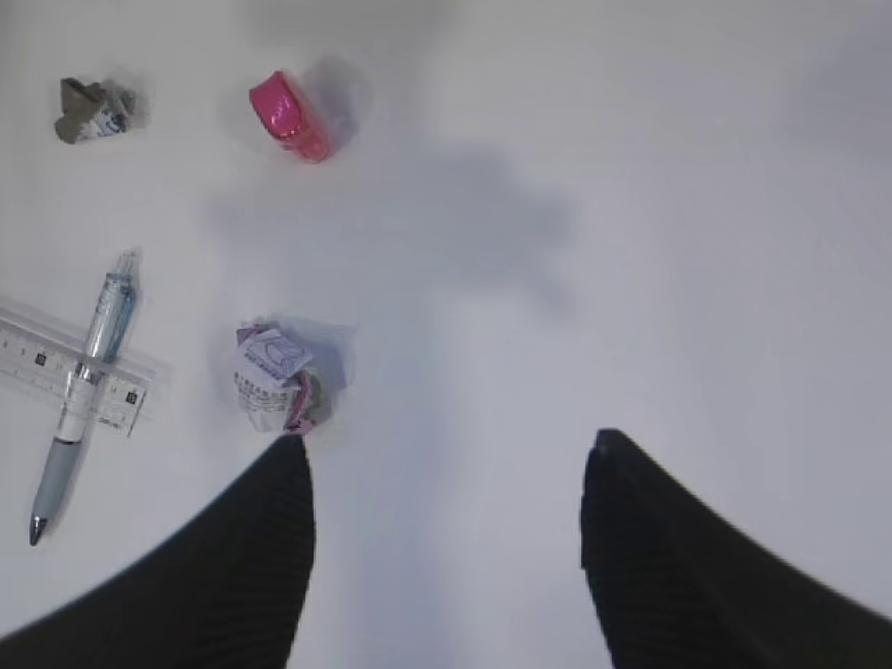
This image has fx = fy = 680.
Q: If the wrist camera were remounted upside down, on which side of the pink sharpener would the gripper show up in its photos, right or left?
(A) left
(B) right
A: A
Q: Seen through the front of a slide of this image, which side holds the pink sharpener, left or right?
(A) right
(B) left
A: B
